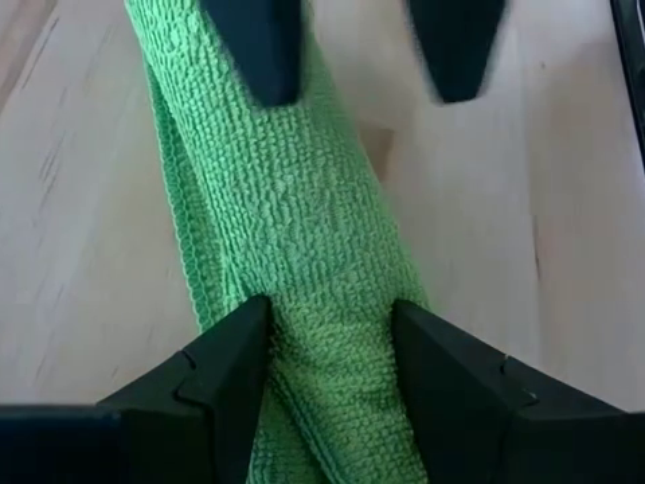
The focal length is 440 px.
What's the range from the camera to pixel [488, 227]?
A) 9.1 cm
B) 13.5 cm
B

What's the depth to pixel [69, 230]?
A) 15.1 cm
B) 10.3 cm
B

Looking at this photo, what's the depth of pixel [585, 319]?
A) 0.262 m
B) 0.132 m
B

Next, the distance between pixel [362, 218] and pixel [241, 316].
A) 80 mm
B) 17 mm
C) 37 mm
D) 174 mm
C

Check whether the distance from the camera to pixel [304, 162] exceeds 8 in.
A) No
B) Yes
A

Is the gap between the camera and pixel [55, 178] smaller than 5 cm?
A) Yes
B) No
B

